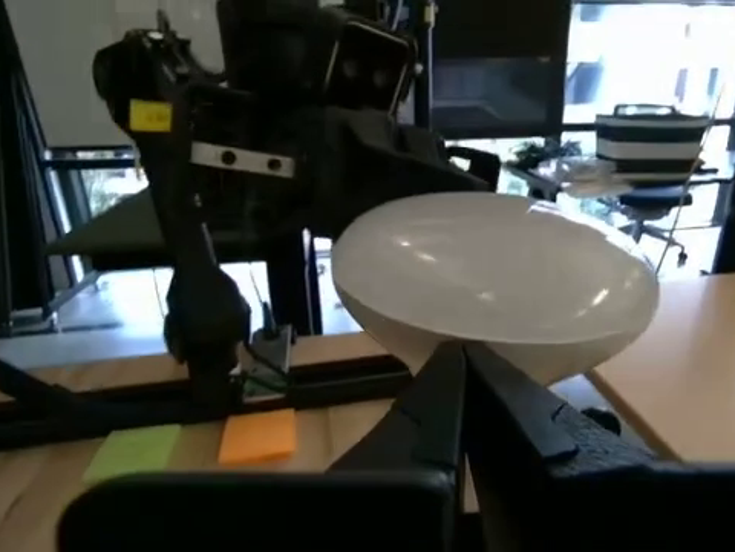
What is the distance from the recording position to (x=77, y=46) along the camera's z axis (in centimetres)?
247.6

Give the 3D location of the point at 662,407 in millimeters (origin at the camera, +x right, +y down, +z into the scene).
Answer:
(362, 161, 572)

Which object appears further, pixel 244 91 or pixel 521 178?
pixel 521 178

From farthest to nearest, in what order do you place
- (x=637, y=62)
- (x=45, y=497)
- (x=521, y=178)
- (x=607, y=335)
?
(x=637, y=62) → (x=521, y=178) → (x=45, y=497) → (x=607, y=335)

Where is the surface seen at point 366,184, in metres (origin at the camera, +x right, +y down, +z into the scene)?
(0.000, -0.039, 0.213)

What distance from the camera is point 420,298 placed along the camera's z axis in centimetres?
13.5

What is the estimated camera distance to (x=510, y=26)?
2.877 metres

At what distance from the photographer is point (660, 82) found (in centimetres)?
295.3

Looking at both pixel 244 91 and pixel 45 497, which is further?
pixel 45 497

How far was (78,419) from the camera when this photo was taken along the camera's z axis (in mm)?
587

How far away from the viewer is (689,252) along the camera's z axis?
2870mm

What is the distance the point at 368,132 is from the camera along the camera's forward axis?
0.219 m

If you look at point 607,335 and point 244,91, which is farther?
point 244,91

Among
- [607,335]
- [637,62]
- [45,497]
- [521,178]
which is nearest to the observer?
[607,335]

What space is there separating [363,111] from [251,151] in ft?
0.220

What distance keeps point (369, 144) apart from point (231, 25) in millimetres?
120

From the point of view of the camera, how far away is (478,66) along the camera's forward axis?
2.961 meters

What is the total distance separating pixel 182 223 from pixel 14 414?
324 millimetres

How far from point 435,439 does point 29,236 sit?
308.1 cm

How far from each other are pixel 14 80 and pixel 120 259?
84.48 inches

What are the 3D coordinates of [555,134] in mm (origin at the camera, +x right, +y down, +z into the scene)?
(1213, -915, 3091)

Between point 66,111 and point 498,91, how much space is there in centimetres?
235.1

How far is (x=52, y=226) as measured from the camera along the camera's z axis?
276.5 centimetres
